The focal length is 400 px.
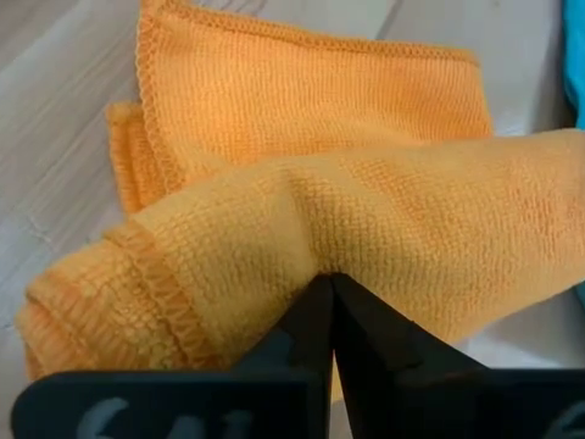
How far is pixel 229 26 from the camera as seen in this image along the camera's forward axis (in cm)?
13.6

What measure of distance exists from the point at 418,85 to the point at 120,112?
0.375 ft

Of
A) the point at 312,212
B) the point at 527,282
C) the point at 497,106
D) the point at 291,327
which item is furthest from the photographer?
the point at 497,106

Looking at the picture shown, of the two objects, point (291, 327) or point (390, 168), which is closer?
point (291, 327)

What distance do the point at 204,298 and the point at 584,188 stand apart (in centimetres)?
12.9

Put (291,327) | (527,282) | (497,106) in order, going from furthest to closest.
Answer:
(497,106) > (527,282) > (291,327)

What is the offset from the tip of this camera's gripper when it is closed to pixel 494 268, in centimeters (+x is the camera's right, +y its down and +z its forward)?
(5.0, -0.5, 0.7)

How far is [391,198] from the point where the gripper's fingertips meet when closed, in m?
0.03

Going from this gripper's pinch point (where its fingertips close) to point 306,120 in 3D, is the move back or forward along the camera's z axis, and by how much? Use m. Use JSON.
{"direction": "forward", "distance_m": 0.031}

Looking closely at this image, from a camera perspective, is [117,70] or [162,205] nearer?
[162,205]

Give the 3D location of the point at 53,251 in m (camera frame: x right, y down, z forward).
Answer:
(-0.063, 0.008, 0.103)

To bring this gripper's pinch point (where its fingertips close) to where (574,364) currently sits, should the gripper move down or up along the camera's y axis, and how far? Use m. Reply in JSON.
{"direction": "down", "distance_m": 0.045}

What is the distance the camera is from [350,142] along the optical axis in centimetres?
14.3

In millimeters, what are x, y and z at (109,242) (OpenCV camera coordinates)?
(-39, 5, 84)

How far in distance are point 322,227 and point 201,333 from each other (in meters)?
0.04

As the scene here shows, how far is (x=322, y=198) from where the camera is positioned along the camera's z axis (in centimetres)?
10.2

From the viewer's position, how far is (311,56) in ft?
0.48

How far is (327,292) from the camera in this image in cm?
9.1

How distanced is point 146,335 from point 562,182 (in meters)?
0.13

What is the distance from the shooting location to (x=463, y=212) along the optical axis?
4.48 inches

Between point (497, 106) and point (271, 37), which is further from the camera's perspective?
point (497, 106)

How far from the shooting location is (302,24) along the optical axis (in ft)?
0.51

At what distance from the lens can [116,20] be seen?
4.90 inches

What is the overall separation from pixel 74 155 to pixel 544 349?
0.20 meters

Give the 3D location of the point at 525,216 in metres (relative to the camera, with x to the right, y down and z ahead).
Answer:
(0.072, -0.001, 0.121)

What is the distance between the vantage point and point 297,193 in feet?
0.34

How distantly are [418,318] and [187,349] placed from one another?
66 millimetres
